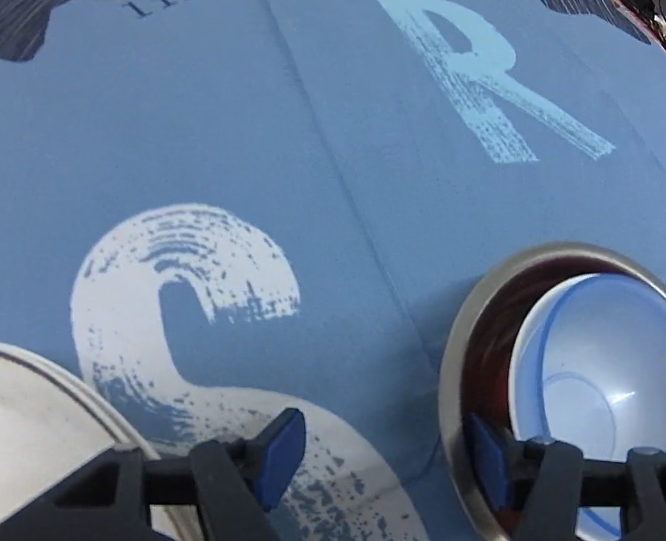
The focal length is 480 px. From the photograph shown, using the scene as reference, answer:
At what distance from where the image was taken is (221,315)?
0.651 feet

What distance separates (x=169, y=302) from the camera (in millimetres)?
198

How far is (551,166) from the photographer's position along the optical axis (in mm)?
273

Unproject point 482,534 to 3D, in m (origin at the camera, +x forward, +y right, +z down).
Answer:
(0.124, 0.043, 0.080)

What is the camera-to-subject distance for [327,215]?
230 mm

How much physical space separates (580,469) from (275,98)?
0.817ft

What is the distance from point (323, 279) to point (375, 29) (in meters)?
0.213

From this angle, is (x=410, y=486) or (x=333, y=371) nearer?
(x=410, y=486)

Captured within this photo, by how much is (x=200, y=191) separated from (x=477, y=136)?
16.5 centimetres

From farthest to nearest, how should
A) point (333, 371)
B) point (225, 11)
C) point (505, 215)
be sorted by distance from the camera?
1. point (225, 11)
2. point (505, 215)
3. point (333, 371)

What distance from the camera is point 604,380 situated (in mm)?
183

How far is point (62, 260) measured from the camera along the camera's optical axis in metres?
0.201

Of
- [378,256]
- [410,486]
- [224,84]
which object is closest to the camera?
[410,486]

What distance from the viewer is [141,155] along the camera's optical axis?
0.235m

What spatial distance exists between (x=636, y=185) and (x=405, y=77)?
177mm

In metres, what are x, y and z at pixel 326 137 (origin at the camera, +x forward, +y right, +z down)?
(0.256, -0.005, -0.073)

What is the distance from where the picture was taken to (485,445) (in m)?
0.117

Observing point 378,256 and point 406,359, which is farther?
point 378,256

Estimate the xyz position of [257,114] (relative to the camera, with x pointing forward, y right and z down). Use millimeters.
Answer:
(259, -44, -88)

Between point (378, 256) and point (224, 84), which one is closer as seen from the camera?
point (378, 256)

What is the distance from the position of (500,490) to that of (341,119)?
0.723 ft

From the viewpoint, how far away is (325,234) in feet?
0.737

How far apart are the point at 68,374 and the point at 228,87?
0.638 feet
